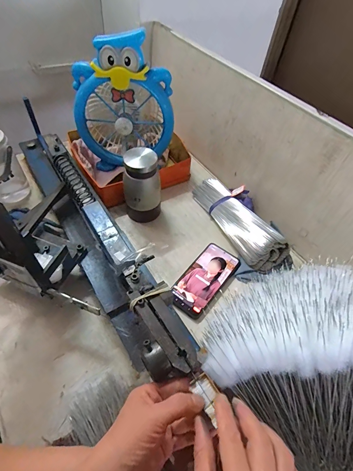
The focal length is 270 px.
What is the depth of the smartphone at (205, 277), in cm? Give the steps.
Edges: (226, 251), (180, 309)
Physical span across the view ~ 14.9 cm
Span in pixels = sqrt((226 - 180)**2 + (309 - 251)**2) = 74 px
Distance from the camera = focal length * physical span / span in pixels = 270 * 14.9 / 74 = 54.4 cm
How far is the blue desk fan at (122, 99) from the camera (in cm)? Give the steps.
Edges: (122, 32), (122, 167)
Physical span across the view ~ 31.9 cm
Span in pixels = 167 - 32 = 135 px
Distance from the camera = focal length * physical span / span in pixels = 270 * 31.9 / 135 = 63.8 cm
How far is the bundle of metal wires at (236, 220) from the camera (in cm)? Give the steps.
Edges: (205, 180), (280, 268)
Physical span across the view ~ 26.1 cm
Span in pixels = sqrt((280 - 205)**2 + (268 - 180)**2) = 116 px
Distance from the camera = focal length * physical span / span in pixels = 270 * 26.1 / 116 = 60.8 cm
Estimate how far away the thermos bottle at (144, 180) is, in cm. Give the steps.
Edges: (141, 147), (141, 222)
Physical span across the view ~ 16.2 cm
Span in pixels = 222 - 147 = 75 px
Distance from the camera = focal length * physical span / span in pixels = 270 * 16.2 / 75 = 58.3 cm
